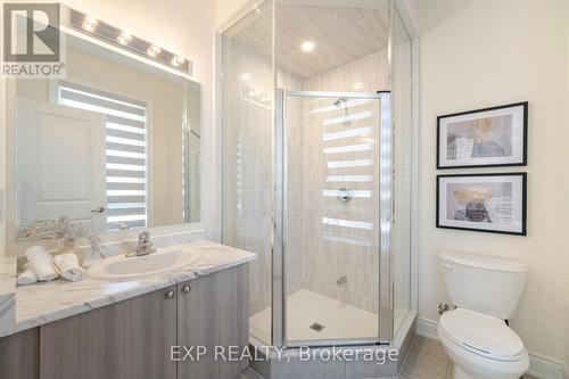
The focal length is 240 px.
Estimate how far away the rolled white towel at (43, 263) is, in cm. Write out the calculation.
Endpoints: (33, 246), (48, 281)
Actual span ≈ 15.4 cm
Apparent span = √((48 − 33)² + (281 − 246)²) = 38 px
Depth = focal length × actual span ÷ apparent span = 240 × 15.4 ÷ 38 = 97.3 cm
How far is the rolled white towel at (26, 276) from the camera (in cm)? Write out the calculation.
Endpoints: (16, 279), (37, 279)
Actual span ≈ 8.1 cm
Apparent span = 37 − 16 = 21 px
Depth = focal length × actual span ÷ apparent span = 240 × 8.1 ÷ 21 = 92.6 cm
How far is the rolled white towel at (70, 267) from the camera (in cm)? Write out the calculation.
Endpoints: (62, 253), (75, 281)
Actual span ≈ 12.5 cm
Apparent span = √((75 − 62)² + (281 − 253)²) = 31 px
Depth = focal length × actual span ÷ apparent span = 240 × 12.5 ÷ 31 = 96.8 cm
